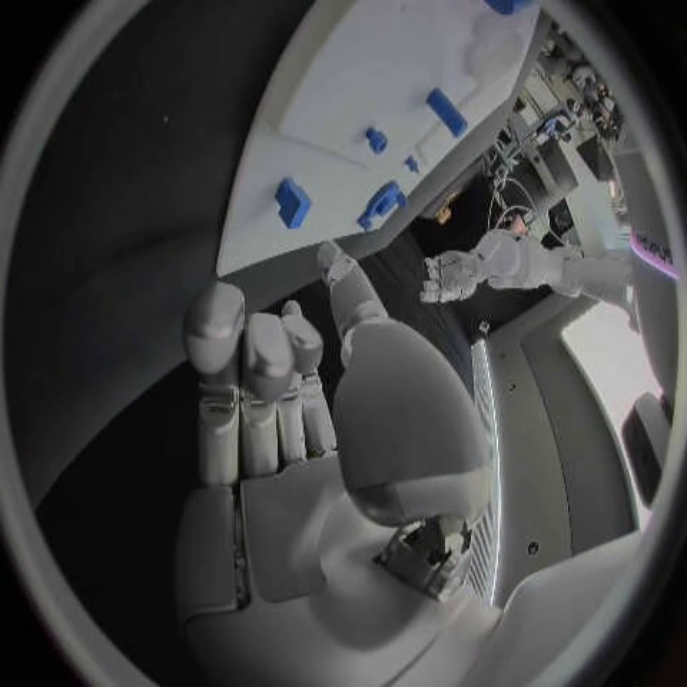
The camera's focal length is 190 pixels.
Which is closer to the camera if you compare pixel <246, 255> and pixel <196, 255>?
pixel <196, 255>
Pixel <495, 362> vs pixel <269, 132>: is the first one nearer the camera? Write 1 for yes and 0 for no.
0
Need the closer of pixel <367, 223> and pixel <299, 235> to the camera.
pixel <299, 235>
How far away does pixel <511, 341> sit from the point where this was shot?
200.3 cm
